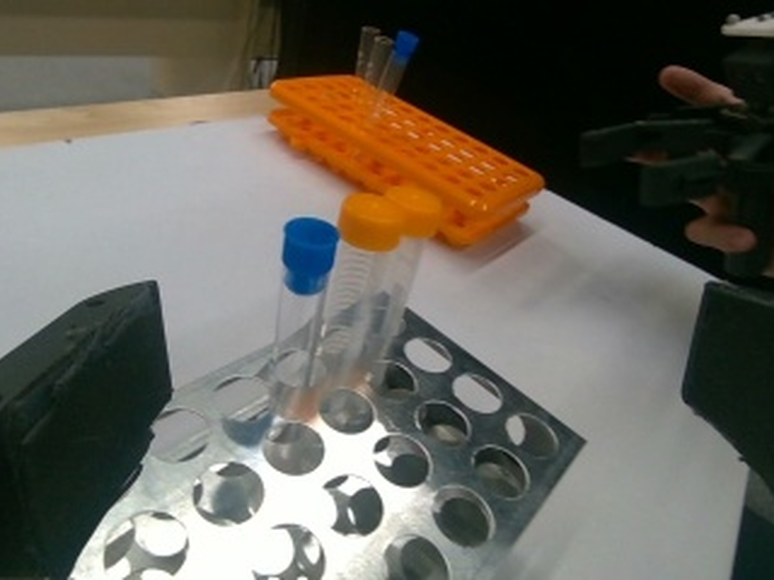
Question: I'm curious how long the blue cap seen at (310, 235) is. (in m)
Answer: It's about 0.022 m long.

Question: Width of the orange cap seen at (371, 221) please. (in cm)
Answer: I'd put it at 2.0 cm.

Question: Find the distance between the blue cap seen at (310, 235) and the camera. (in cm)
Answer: 15.1 cm from the camera.

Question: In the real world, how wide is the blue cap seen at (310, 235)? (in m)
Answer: Probably around 0.014 m.

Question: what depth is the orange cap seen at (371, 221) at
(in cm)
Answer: That's 16.1 cm.

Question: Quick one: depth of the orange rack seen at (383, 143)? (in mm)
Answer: Around 436 mm.

